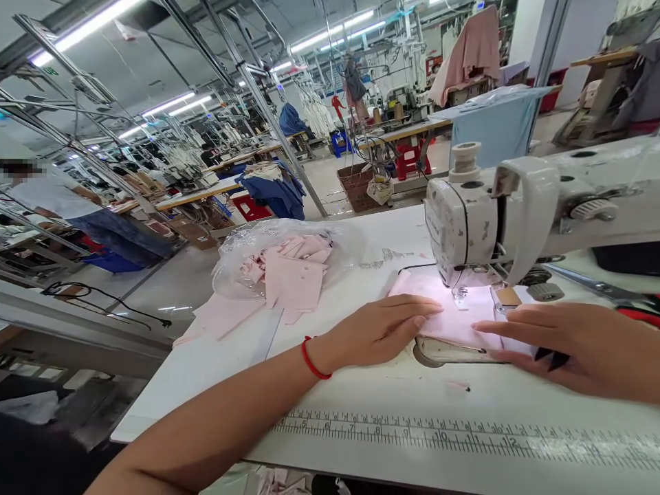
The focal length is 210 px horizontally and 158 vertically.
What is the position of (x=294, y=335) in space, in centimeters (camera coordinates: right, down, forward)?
(-5.2, 16.8, 31.0)

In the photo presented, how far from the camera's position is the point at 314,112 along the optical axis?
11.465 feet

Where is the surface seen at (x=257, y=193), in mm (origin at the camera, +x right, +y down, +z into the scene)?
(-563, -564, 1673)

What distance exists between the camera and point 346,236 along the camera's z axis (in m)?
0.46

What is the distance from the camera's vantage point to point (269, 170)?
1.62m

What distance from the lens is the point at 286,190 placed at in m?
1.68

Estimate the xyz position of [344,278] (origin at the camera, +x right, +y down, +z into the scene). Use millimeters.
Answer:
(27, 72, 381)

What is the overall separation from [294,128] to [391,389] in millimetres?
4990

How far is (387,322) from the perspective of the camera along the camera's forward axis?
22.4 cm

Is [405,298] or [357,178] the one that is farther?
[357,178]

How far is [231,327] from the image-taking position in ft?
1.19

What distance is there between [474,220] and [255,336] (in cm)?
35.6

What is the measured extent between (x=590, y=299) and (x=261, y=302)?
43.8 centimetres

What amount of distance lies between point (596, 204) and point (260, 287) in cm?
42.2

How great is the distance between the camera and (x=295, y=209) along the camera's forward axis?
183.1cm

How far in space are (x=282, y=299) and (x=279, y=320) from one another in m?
0.05

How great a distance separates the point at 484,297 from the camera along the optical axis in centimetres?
27.4

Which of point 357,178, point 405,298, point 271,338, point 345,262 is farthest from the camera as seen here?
point 357,178

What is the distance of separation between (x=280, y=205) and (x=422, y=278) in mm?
1650

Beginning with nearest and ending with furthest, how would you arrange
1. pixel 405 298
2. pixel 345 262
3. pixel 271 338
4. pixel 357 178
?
pixel 405 298
pixel 271 338
pixel 345 262
pixel 357 178

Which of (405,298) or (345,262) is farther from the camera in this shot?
(345,262)

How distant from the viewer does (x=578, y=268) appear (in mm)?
267
